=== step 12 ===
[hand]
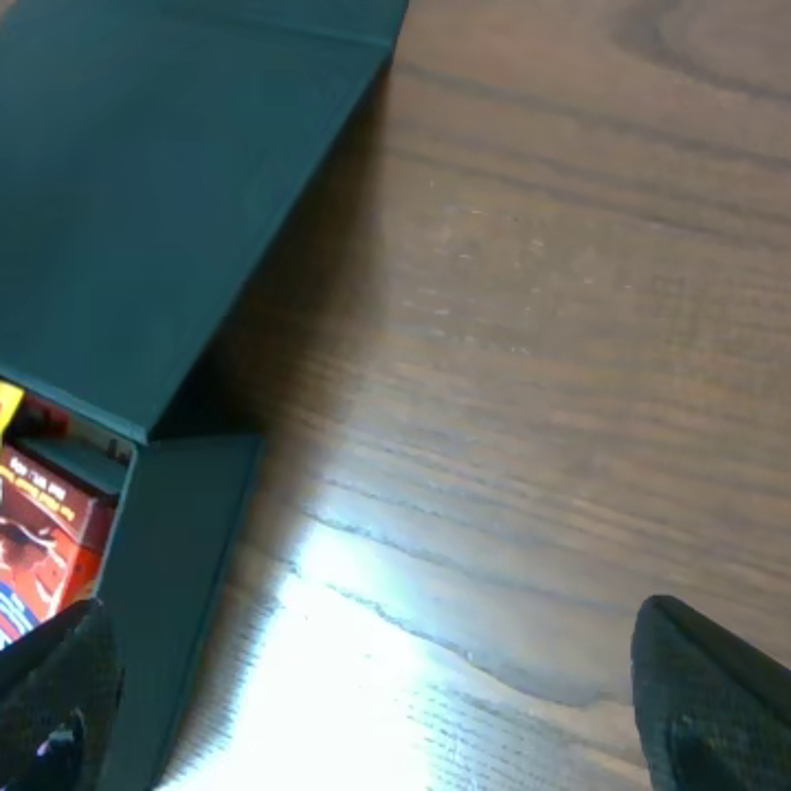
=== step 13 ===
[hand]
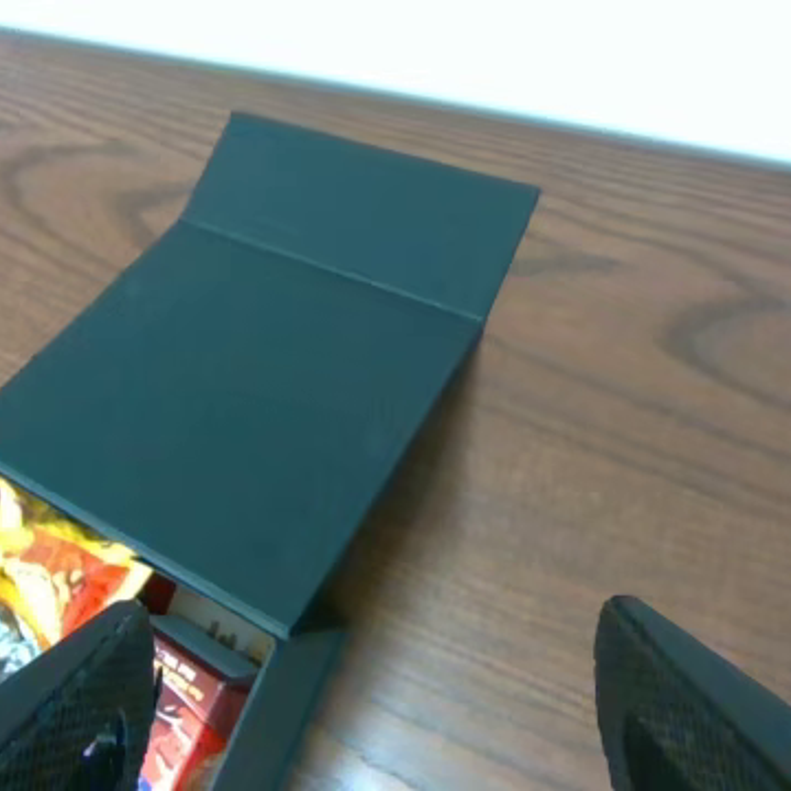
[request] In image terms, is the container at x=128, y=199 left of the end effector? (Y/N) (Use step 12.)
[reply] Y
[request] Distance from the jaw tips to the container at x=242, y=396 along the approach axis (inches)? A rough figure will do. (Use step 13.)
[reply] 9
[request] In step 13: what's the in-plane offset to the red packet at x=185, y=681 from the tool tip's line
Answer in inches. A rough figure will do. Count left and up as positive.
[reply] [+3, -6]
